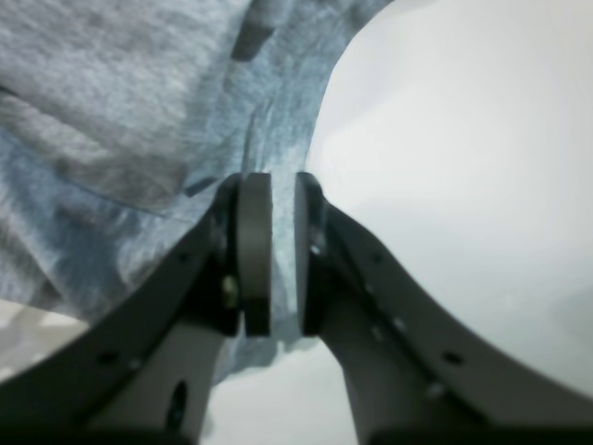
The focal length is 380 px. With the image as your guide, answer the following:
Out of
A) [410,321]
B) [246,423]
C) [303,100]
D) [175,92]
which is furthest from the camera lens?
[246,423]

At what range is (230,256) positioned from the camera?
0.295 feet

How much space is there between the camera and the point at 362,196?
0.173 m

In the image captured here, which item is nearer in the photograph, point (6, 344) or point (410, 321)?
point (410, 321)

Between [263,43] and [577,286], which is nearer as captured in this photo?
[263,43]

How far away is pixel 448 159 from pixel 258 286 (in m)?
0.123

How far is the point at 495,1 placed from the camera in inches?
6.14

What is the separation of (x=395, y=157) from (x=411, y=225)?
0.035 metres

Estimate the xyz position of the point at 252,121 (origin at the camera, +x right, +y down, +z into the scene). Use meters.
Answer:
(-0.016, -0.036, 0.138)

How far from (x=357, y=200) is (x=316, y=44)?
0.223 feet

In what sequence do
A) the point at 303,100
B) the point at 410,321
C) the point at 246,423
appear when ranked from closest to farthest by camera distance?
the point at 410,321 → the point at 303,100 → the point at 246,423

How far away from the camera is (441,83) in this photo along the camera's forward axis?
6.40 inches

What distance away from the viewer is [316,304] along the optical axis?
92 millimetres

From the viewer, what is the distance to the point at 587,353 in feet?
0.785

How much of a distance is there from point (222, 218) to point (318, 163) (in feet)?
0.256

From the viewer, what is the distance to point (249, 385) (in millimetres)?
195

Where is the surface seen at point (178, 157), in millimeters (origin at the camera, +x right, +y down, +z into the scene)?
(-37, -20, 121)

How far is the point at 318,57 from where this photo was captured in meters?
0.140

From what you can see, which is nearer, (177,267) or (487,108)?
(177,267)

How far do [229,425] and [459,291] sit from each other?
140 mm

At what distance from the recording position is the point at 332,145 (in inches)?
6.38

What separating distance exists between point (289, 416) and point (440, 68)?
0.188 m

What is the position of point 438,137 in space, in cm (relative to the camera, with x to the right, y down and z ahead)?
(6.4, -3.8, 17.1)
